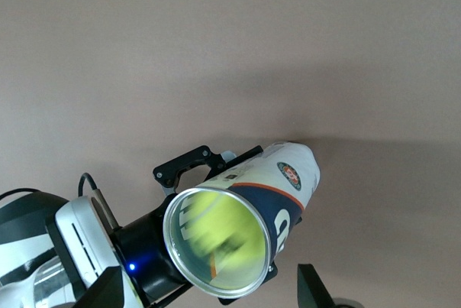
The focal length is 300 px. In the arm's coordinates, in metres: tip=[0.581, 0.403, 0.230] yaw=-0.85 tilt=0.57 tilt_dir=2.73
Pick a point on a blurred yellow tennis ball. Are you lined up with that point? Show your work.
Blurred yellow tennis ball: pixel (213, 237)
Going straight down, the gripper lands at: (249, 227)
Error right in the picture ≈ -0.025 m
Error up in the picture ≈ -0.010 m
Picture right, in the arm's axes = (cos(yaw), sin(yaw)) = (cos(-0.85), sin(-0.85)) = (0.660, -0.751)
Picture up, in the arm's axes = (-sin(yaw), cos(yaw)) = (0.751, 0.660)
Move = error right × picture right + error up × picture up = -0.025 × (0.660, -0.751) + (-0.010) × (0.751, 0.660) = (-0.024, 0.012) m
New position = tip + move = (0.581, 0.403) + (-0.024, 0.012) = (0.557, 0.415) m
Distance to move = √((-0.024)² + 0.012²) = 0.027 m
Lined up (within 0.02 m)? 0.027 ≥ 0.02, so no
